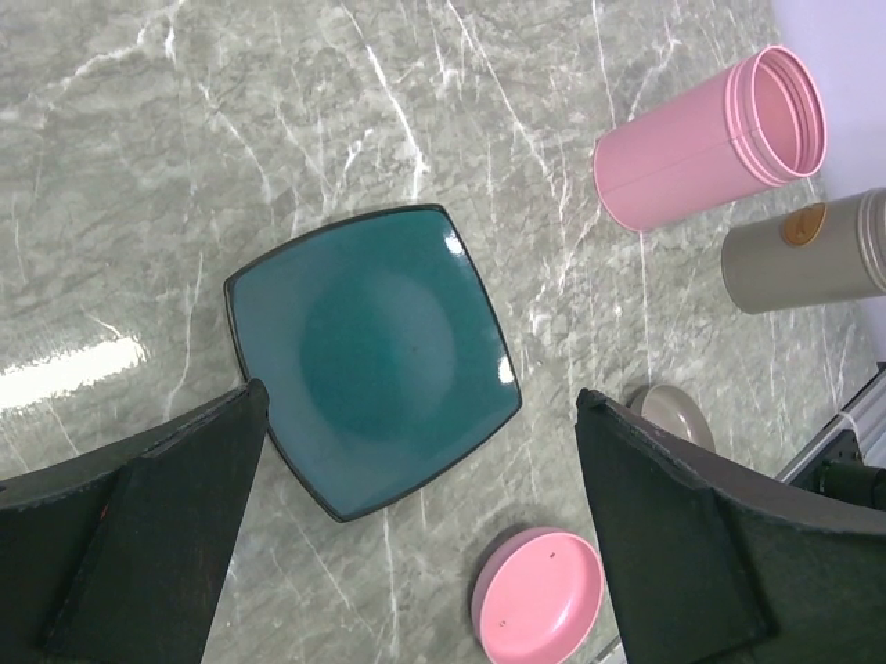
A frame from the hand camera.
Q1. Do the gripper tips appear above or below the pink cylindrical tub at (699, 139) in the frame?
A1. Below.

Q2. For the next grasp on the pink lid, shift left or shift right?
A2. right

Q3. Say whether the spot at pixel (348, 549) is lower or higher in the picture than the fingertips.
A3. Lower.

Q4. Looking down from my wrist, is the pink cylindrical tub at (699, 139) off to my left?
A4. No.

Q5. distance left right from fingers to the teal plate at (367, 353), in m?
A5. 0.046 to the left

